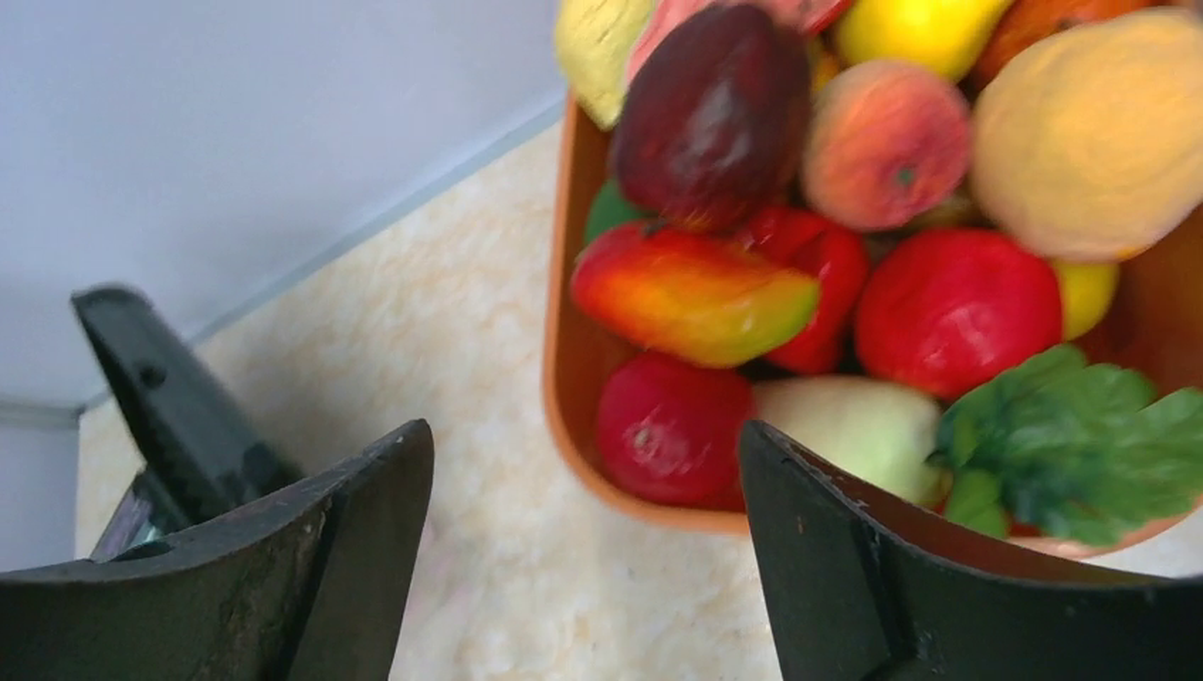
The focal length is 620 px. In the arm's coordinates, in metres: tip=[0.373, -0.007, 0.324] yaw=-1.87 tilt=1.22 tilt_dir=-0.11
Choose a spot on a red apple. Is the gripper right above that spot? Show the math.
Red apple: at (670, 430)
Where the gripper would land: (799, 500)
Offset right in the image ≈ -0.020 m
Offset up in the image ≈ 0.019 m
Image right, in the arm's axes = (cos(yaw), sin(yaw)) = (cos(-1.87), sin(-1.87)) = (-0.295, -0.956)
Image up, in the arm's axes = (-sin(yaw), cos(yaw)) = (0.956, -0.295)
Move = offset right × image right + offset up × image up = -0.020 × (-0.295, -0.956) + 0.019 × (0.956, -0.295) = (0.024, 0.014) m
New position = tip + move = (0.373, -0.007) + (0.024, 0.014) = (0.397, 0.007) m
Distance to move = √(0.024² + 0.014²) = 0.028 m
Lined up (within 0.02 m)? 0.028 ≥ 0.02, so no
